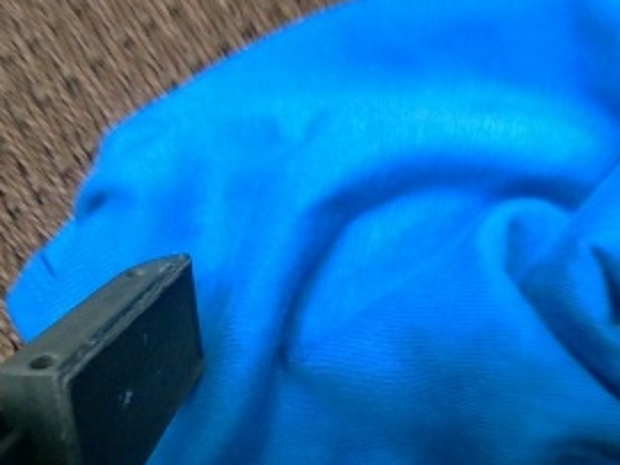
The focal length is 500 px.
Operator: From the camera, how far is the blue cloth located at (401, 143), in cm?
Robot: 10.5cm.
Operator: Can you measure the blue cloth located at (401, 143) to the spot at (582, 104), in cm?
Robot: I'd say 3.8cm.
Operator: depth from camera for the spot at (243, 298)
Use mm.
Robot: 111mm, roughly.
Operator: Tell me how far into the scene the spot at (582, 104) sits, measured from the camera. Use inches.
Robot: 3.8in, roughly.
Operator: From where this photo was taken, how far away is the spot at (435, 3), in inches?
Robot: Maybe 4.4in.
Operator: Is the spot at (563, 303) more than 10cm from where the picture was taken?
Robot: no
